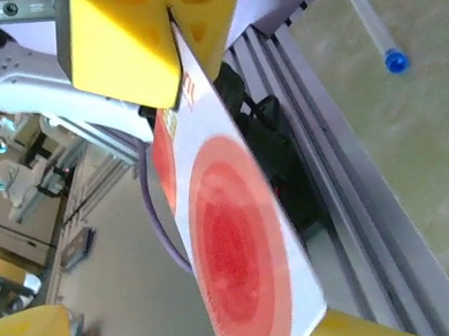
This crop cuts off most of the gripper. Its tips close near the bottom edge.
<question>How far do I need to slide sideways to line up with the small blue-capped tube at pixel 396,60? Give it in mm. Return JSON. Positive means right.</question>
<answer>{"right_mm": 196}</answer>
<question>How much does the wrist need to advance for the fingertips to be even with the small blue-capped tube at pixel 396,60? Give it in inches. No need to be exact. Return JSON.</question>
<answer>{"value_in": 12}</answer>
